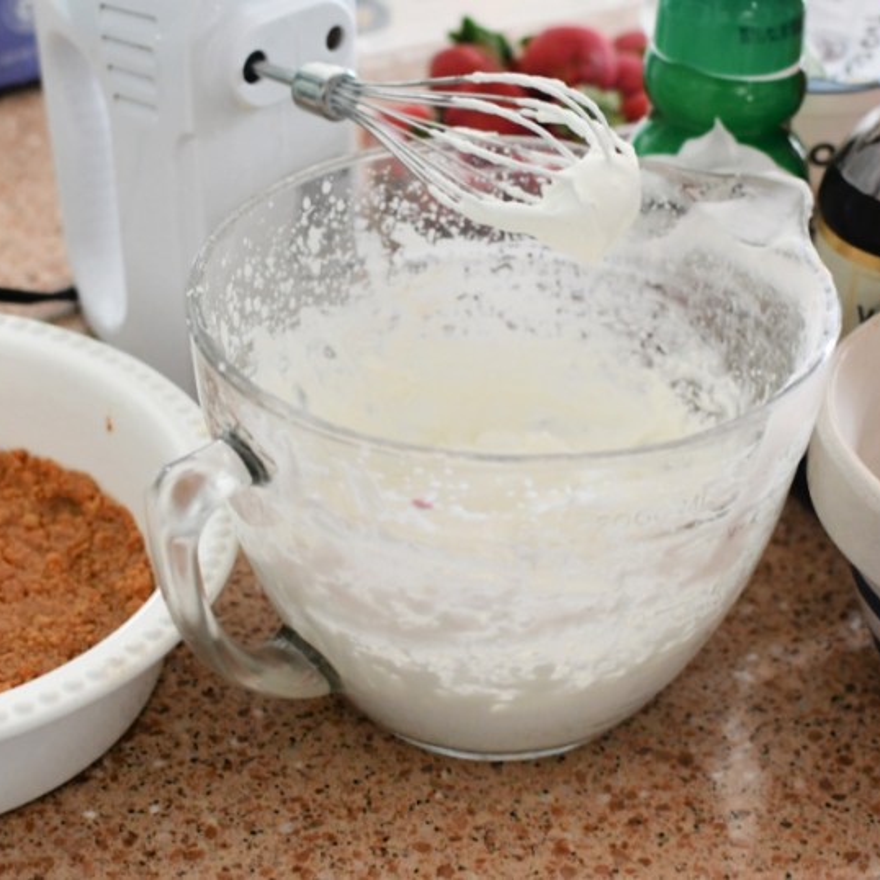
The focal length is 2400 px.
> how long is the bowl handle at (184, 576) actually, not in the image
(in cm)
8.2 cm
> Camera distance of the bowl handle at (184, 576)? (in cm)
77.0 cm
